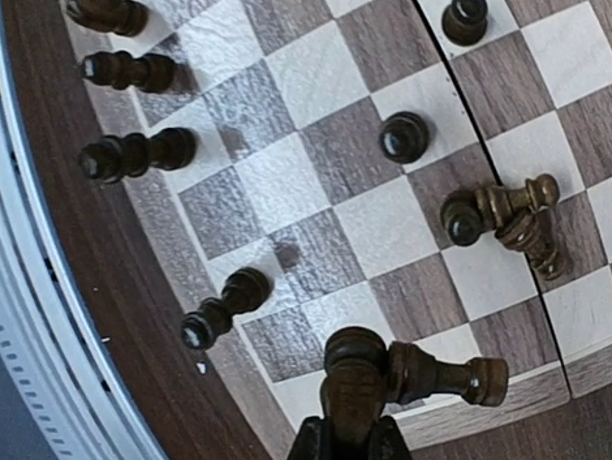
measured depth of the point at (x=177, y=424) - 9.8 in.
depth reading for the point at (x=434, y=205) - 5.9 in.
front-most of the point at (x=14, y=227), the point at (x=443, y=306) - The point at (x=443, y=306).
range the point at (x=544, y=322) to the point at (x=5, y=167) - 12.3 in.
the point at (x=5, y=167) observed depth - 9.6 in.
sensor-to-point at (x=544, y=322) distance - 5.8 in.
distance the point at (x=177, y=424) to the point at (x=511, y=343) - 7.9 in.
